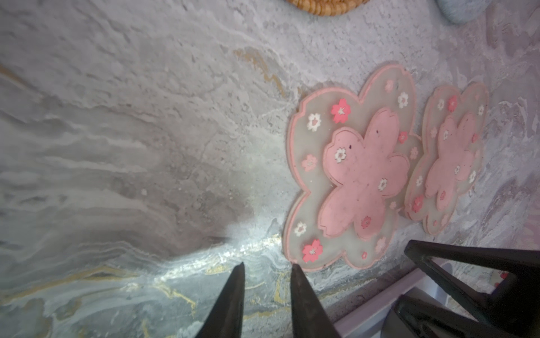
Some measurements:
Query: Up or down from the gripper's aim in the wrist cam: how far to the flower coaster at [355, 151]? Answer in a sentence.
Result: The flower coaster at [355, 151] is 35 millimeters up.
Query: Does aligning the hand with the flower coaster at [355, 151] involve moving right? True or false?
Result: true
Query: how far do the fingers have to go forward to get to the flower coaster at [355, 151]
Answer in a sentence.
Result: It's 63 millimeters.
